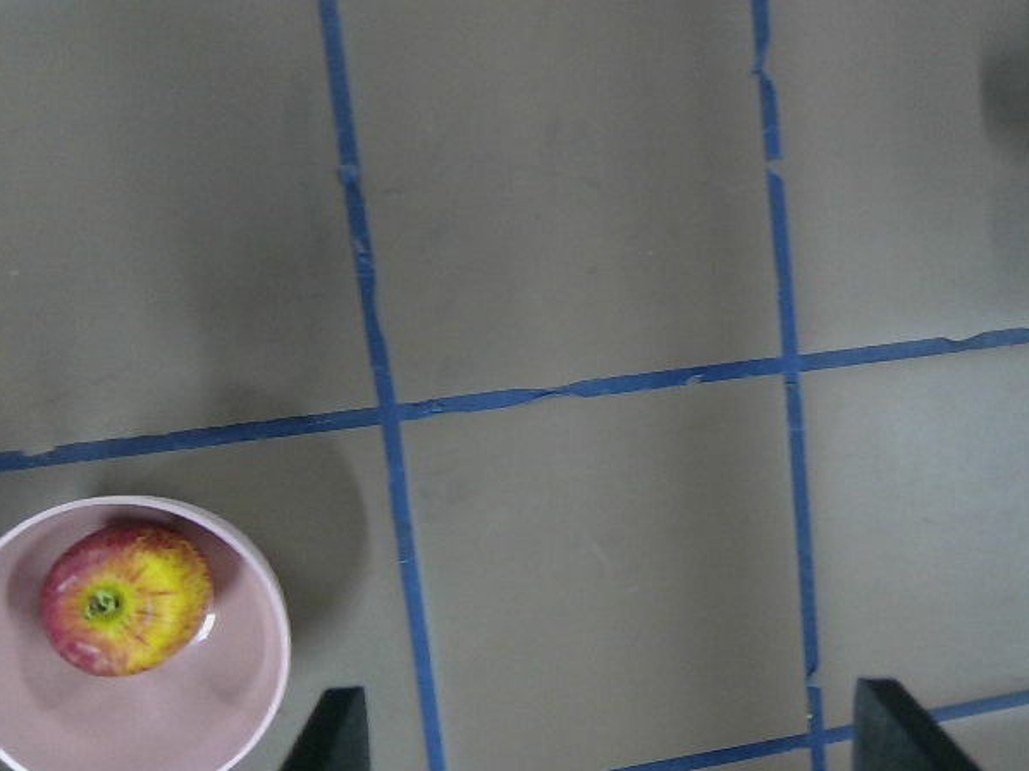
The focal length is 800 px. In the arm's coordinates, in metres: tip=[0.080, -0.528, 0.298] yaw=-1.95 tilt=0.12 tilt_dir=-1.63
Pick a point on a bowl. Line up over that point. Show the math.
Bowl: pixel (250, 687)
Going straight down, the gripper lands at: (510, 486)
Gap right in the image ≈ -0.141 m
Gap up in the image ≈ -0.098 m
Image right, in the arm's axes = (cos(yaw), sin(yaw)) = (cos(-1.95), sin(-1.95)) = (-0.370, -0.929)
Image up, in the arm's axes = (-sin(yaw), cos(yaw)) = (0.929, -0.370)
Move = gap right * image right + gap up * image up = -0.141 * (-0.370, -0.929) + (-0.098) * (0.929, -0.370) = (-0.039, 0.167) m
Goal = tip + move = (0.080, -0.528) + (-0.039, 0.167) = (0.041, -0.361) m
Length of the move = sqrt((-0.039)^2 + 0.167^2) = 0.171 m
Lined up before moving (within 0.02 m)? 0.171 >= 0.02, so no
